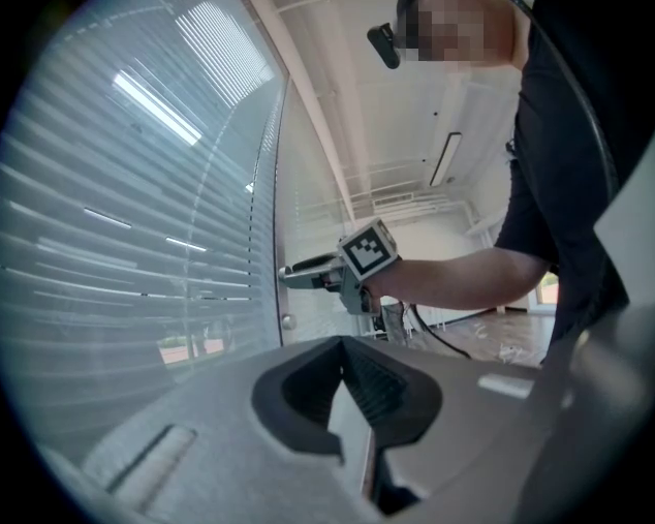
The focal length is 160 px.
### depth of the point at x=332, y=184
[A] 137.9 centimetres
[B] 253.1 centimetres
[A]

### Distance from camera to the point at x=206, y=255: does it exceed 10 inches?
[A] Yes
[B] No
[B]

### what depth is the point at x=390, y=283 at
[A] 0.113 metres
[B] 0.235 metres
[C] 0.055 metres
[B]

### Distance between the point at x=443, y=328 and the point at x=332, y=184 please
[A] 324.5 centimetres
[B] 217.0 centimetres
[A]

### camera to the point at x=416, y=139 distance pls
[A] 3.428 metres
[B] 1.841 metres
[B]

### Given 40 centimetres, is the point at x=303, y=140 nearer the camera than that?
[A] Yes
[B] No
[B]

